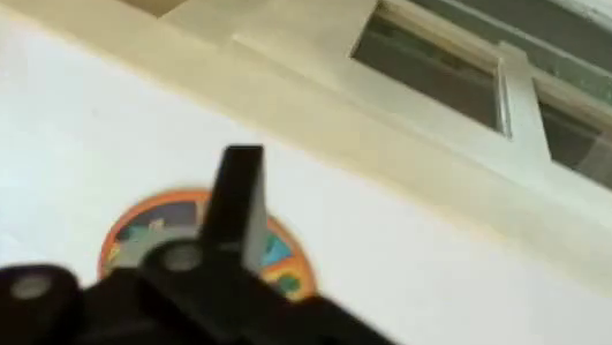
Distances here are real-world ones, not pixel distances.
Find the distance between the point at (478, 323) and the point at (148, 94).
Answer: 0.16 m
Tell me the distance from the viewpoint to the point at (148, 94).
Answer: 0.34 m
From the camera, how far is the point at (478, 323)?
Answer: 0.35 m
